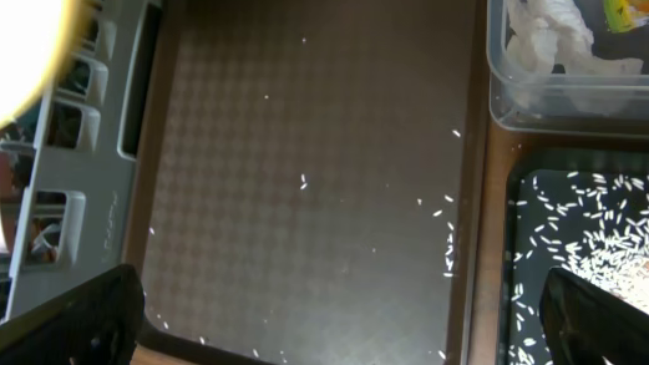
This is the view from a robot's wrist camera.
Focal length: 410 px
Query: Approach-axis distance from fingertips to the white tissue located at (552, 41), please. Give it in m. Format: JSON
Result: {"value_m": 0.195}
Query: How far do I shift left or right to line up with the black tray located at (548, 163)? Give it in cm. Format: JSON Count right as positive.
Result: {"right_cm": 14.1}
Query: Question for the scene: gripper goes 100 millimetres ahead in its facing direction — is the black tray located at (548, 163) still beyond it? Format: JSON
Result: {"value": true}
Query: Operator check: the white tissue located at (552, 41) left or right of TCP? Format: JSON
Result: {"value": "right"}
